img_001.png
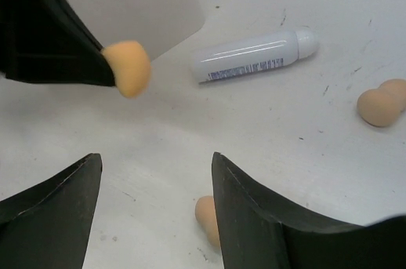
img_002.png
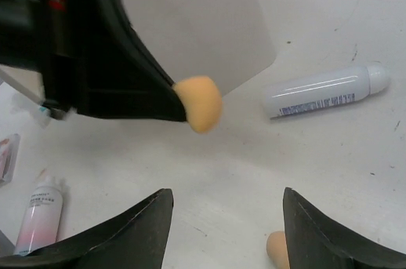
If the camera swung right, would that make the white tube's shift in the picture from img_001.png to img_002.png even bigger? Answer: no
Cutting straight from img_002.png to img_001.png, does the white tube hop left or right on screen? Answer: left
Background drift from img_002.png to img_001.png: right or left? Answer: left
